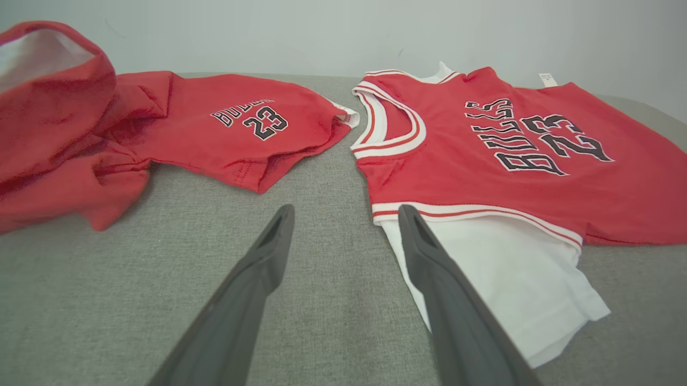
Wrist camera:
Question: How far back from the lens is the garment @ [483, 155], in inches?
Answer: Approximately 10.0 in.

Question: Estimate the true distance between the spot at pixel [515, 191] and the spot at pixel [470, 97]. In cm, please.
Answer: Approximately 18.7 cm.

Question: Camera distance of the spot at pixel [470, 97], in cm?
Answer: Approximately 35.7 cm.

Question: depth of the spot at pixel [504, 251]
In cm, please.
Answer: Approximately 18.1 cm.

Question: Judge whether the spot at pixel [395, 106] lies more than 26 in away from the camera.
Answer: No.

